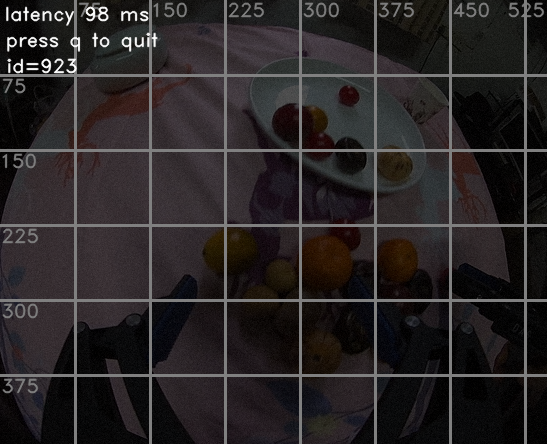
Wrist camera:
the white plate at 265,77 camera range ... 0.242 m
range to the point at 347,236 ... 0.182 m
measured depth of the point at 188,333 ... 0.152 m
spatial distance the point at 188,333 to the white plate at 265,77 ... 0.307 m
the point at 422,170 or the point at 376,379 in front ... the point at 376,379
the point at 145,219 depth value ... 0.177 m
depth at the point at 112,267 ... 0.154 m
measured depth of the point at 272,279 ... 0.164 m
